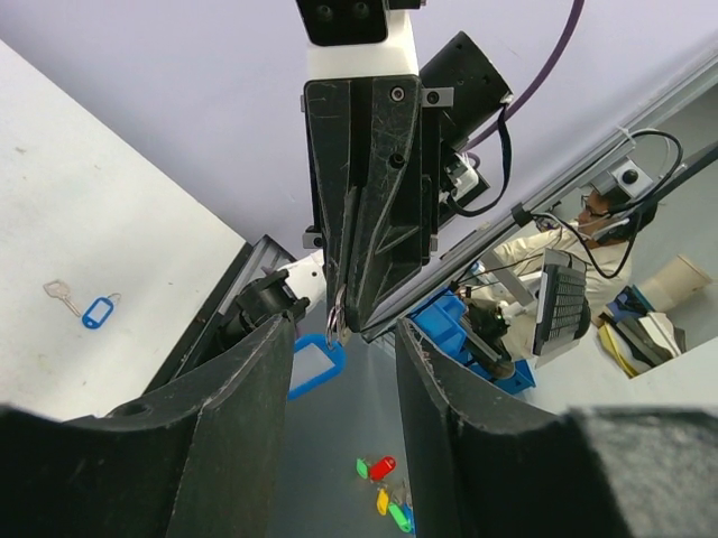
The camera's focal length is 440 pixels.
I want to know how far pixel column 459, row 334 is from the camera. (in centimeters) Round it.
115 centimeters.
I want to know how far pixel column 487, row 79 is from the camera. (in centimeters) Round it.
28 centimeters.
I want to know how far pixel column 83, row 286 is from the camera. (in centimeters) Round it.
53 centimeters.
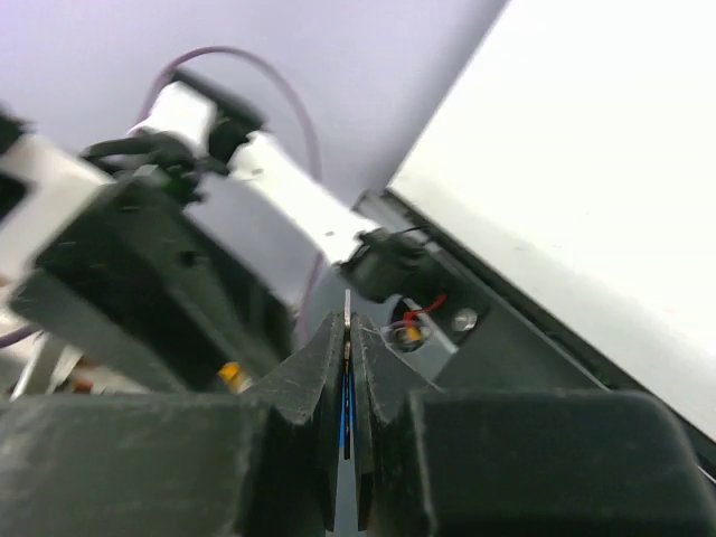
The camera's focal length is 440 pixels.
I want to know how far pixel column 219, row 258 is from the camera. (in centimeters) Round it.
21 centimeters.
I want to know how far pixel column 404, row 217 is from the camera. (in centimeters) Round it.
72 centimeters.
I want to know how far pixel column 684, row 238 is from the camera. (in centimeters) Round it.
40 centimeters.
